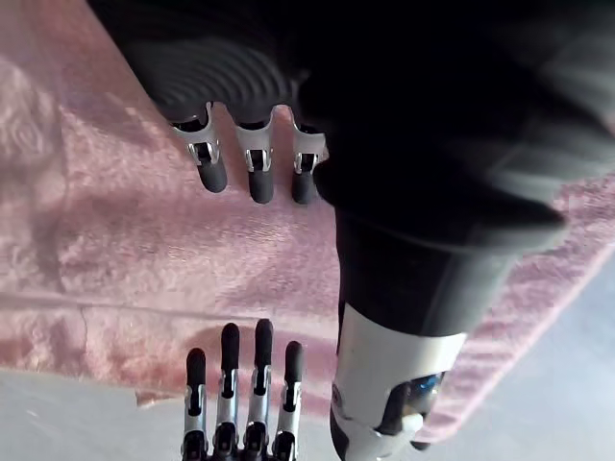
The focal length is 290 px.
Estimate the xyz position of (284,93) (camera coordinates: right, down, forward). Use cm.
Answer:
(-0.8, -3.6, 7.1)

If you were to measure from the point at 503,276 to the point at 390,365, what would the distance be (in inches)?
1.43

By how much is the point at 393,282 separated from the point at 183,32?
0.07 m

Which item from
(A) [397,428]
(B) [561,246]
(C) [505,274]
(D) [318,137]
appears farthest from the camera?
(B) [561,246]

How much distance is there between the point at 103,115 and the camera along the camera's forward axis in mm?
153

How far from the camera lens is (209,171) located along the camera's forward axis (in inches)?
6.23

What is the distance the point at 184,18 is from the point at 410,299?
0.07 meters

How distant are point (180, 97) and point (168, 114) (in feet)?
0.05

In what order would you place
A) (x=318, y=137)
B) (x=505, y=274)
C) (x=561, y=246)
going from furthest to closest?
(x=561, y=246) > (x=318, y=137) > (x=505, y=274)

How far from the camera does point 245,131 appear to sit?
0.412ft

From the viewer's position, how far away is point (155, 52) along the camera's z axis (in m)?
0.06

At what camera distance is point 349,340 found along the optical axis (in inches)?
3.26

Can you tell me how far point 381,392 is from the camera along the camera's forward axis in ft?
0.27

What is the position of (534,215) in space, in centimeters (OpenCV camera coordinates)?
(3.4, -0.4, 4.5)

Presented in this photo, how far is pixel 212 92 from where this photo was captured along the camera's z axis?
77 mm

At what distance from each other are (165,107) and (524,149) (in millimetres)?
92

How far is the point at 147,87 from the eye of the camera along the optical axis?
0.08 metres

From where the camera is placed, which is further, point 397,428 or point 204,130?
point 204,130

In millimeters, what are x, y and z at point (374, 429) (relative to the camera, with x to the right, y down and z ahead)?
(18, 58, 89)

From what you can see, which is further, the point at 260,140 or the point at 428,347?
the point at 260,140

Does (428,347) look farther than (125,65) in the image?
No

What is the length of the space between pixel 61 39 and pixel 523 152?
17.3 centimetres

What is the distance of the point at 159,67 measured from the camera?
6.9 cm
